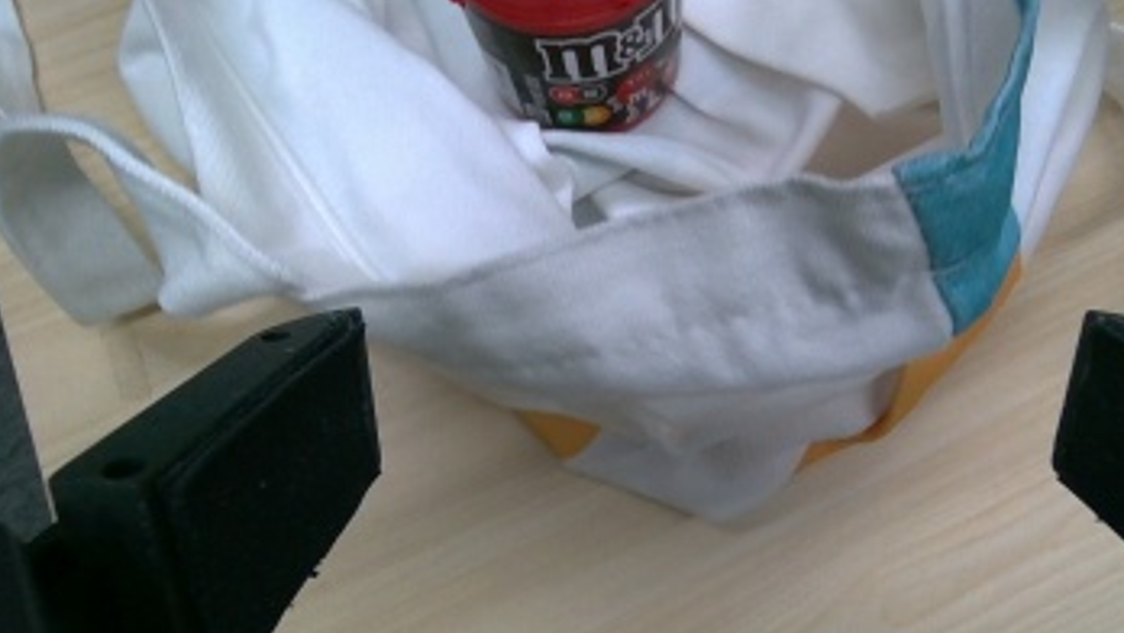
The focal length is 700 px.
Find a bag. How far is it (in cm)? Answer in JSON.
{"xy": [708, 301], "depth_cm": 12.9}
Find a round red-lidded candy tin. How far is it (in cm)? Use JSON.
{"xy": [573, 4], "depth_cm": 16.8}
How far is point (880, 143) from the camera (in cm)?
21.1
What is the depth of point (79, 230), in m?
0.176
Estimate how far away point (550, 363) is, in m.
0.136
